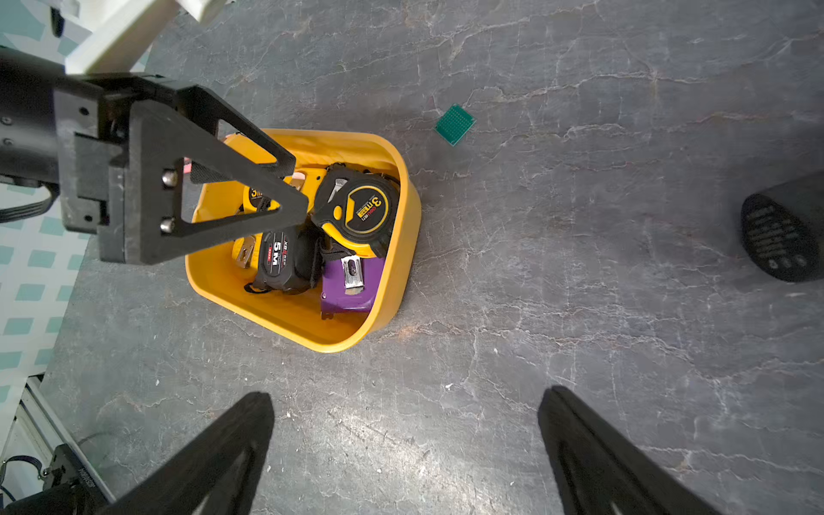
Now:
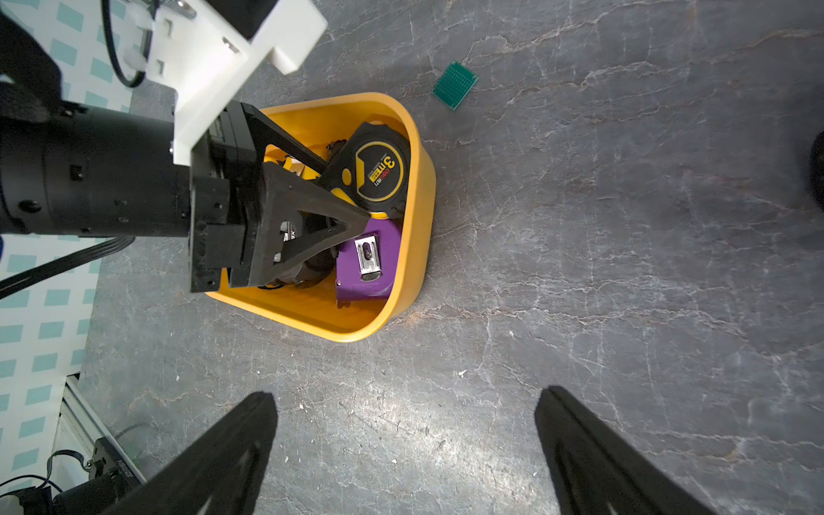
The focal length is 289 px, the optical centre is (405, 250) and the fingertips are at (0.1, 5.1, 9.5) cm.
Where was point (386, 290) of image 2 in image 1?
[367, 304]
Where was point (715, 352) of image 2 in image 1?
[668, 374]
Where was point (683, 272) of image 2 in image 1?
[643, 303]
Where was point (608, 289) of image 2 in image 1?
[581, 315]
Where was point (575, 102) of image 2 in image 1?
[558, 150]
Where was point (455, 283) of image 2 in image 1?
[447, 302]
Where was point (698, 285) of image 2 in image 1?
[655, 315]
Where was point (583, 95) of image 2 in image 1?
[565, 145]
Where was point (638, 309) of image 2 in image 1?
[606, 334]
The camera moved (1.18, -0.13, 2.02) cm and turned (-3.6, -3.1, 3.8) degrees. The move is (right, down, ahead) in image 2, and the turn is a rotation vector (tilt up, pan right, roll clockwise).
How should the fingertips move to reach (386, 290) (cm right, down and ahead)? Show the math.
Same point in image 1: (367, 304)
Lens distortion: small
Corrected for the turn = (367, 304) rotated by (3.6, 3.1, -3.8) degrees = (386, 287)
Parallax in y = 287 − 290 = -3 px, too small to triangulate
Depth by eye ≈ 22.1 cm
Right of the camera ≈ -1.5 cm
Down from the camera ≈ 2.9 cm
Offset = (right, down, depth) − fingertips = (-1.5, 2.9, 22.1) − (0.1, 5.1, 9.5) = (-1.6, -2.2, 12.6) cm
Is that point where the fingertips would close? no
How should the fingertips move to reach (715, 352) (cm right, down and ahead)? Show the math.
Same point in image 1: (668, 374)
Lens distortion: small
Corrected for the turn = (668, 374) rotated by (3.6, 3.1, -3.8) degrees = (699, 340)
Parallax in x = 699 − 715 = -16 px
Pixels from centre = 699 − 405 = 294 px
Depth = (focal length × move right − pixels from centre × move ahead) ÷ parallax = (289 × 1.18 − 294 × 2.02) ÷ (-16) = (341.02 − 593.88) ÷ (-16) = -252.86 ÷ (-16) = 15.8 cm
Right of the camera ≈ 17.0 cm
Down from the camera ≈ 5.3 cm
Offset = (right, down, depth) − fingertips = (17.0, 5.3, 15.8) − (0.1, 5.1, 9.5) = (16.9, 0.2, 6.3) cm
Is that point where the fingertips would close? no
